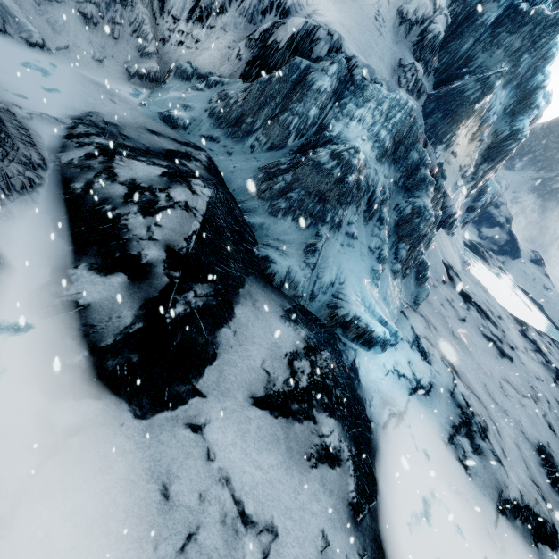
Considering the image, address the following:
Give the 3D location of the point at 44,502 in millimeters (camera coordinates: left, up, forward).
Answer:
(2776, -2631, 3327)

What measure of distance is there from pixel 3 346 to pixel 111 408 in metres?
1.73

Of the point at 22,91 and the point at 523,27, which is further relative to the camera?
the point at 523,27

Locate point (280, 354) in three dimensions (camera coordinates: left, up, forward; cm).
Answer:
(-3, -153, 584)

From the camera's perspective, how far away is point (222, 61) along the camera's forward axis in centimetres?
1119

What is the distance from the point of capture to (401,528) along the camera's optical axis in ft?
19.4

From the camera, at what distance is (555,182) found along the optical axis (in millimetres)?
78064

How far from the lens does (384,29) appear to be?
17303mm

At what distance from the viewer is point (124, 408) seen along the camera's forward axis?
164 inches

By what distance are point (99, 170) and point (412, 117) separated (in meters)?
10.3

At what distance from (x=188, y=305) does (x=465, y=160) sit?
994 inches

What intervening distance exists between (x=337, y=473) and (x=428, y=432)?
4.53 meters

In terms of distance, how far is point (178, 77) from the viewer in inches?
423

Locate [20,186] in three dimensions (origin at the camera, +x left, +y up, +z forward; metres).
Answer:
(4.76, 1.71, 5.25)

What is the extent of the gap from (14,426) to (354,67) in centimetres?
1315

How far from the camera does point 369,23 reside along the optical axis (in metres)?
16.6

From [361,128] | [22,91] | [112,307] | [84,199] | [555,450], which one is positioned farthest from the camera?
[555,450]

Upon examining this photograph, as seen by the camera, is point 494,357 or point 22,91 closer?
point 22,91

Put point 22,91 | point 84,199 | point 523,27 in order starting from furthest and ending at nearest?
point 523,27 → point 22,91 → point 84,199

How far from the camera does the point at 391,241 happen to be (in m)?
11.2

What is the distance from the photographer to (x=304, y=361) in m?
5.97

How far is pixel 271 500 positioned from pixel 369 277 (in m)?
7.32

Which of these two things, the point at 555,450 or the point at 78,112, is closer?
the point at 78,112
